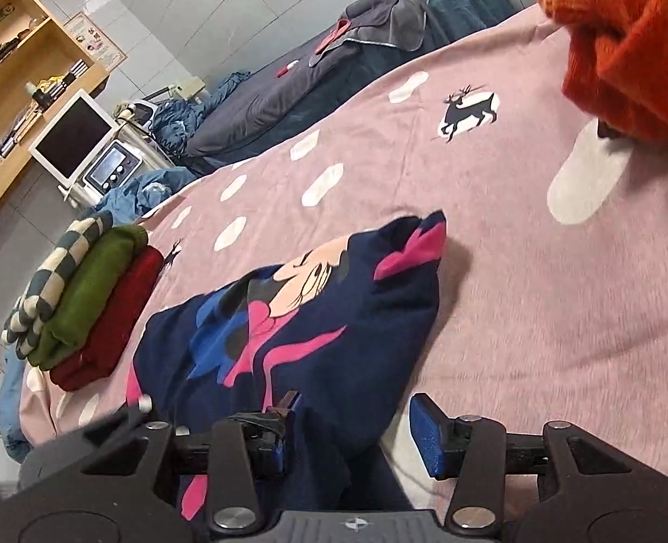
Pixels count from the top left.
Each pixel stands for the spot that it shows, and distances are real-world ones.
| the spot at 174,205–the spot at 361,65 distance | 595 millimeters |
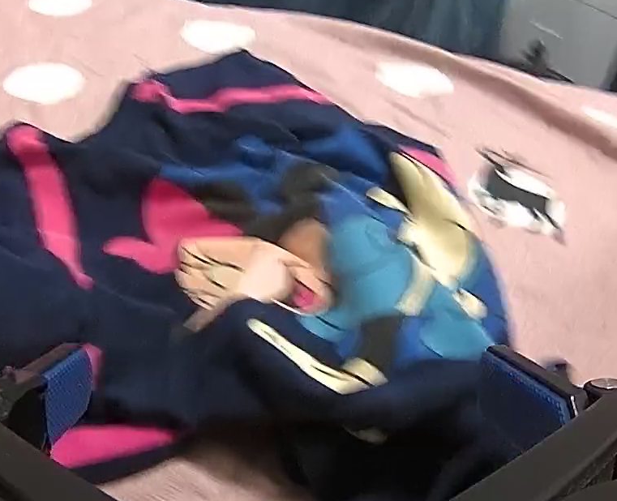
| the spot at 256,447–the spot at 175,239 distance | 123 millimeters |
